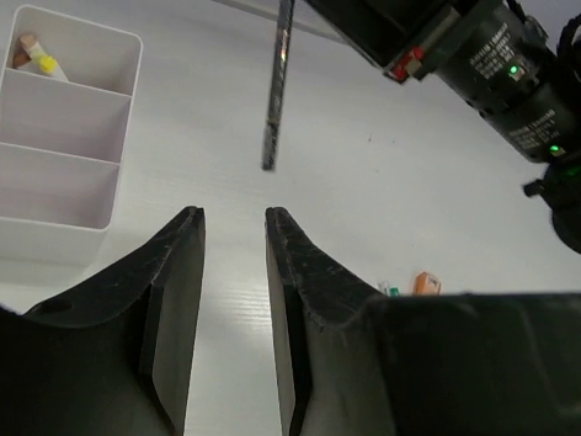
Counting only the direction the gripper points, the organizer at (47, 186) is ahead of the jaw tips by 14.2 cm.
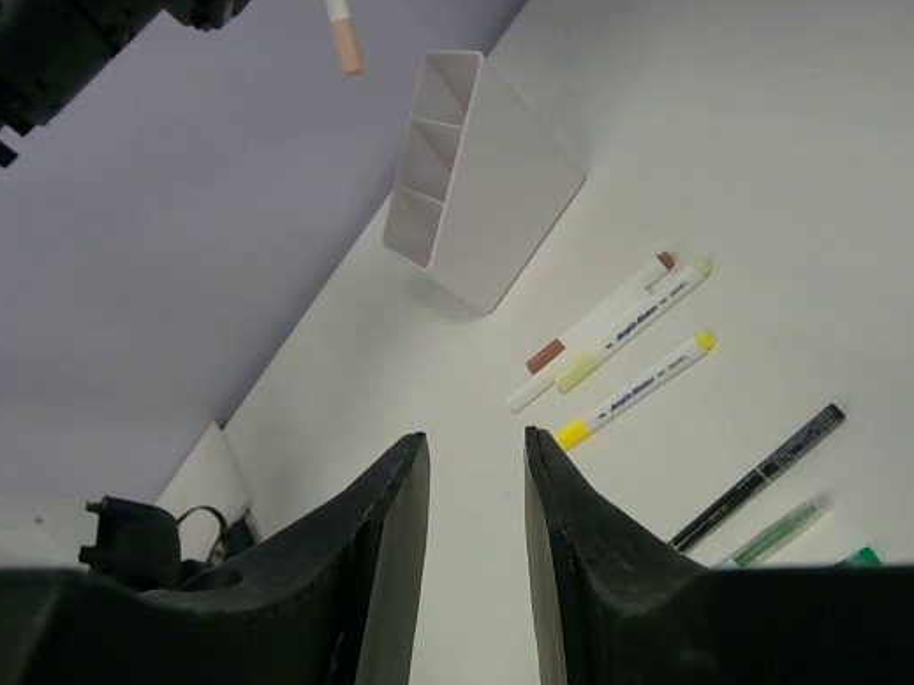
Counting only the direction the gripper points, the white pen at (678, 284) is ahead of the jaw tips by 23.3 cm.
